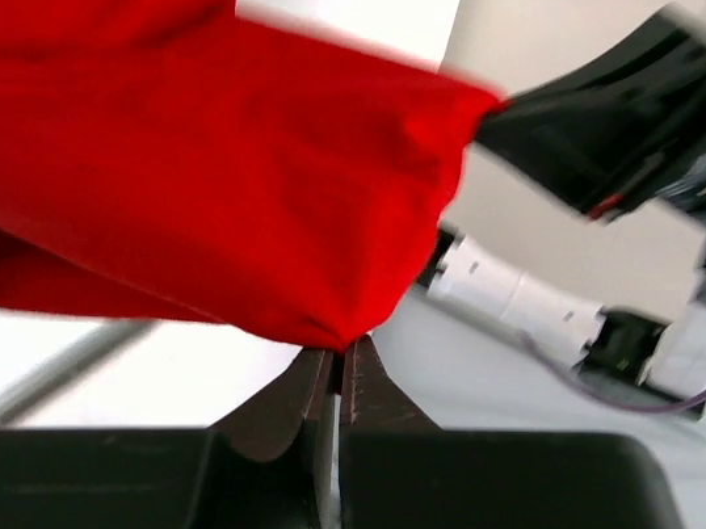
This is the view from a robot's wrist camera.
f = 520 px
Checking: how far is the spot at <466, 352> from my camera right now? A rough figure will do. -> It's 120 cm away.
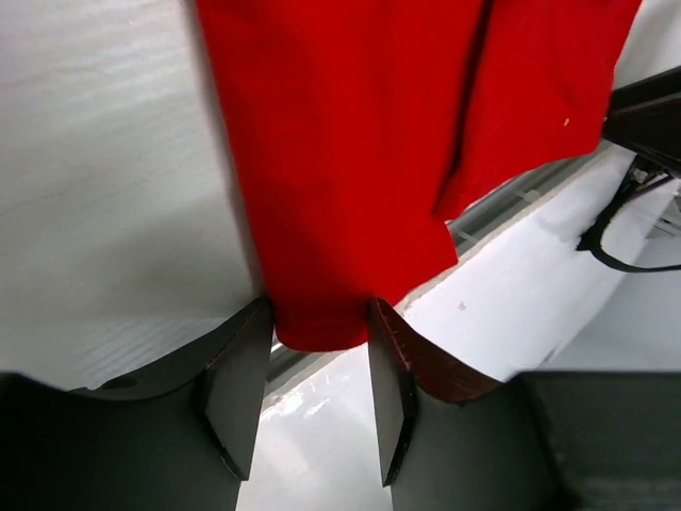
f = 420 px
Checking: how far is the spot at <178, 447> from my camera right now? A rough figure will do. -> It's 6 cm away.
